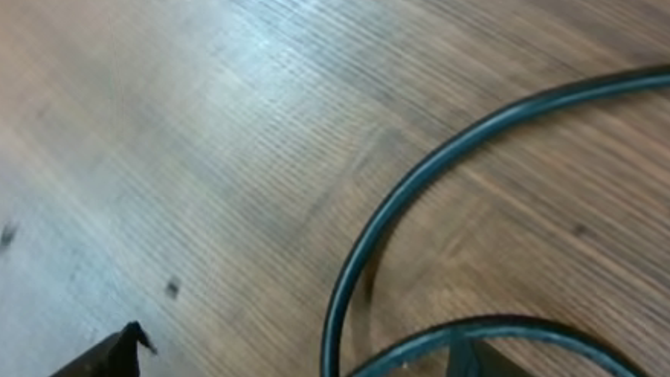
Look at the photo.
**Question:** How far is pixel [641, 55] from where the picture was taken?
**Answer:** roughly 12.9 centimetres

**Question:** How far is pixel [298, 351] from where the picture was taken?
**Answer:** roughly 15.7 centimetres

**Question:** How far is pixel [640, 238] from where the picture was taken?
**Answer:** roughly 13.1 centimetres

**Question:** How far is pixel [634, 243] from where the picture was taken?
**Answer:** roughly 13.2 centimetres

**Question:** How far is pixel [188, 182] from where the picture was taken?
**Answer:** roughly 16.4 centimetres

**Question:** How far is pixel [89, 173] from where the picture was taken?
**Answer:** roughly 17.5 centimetres

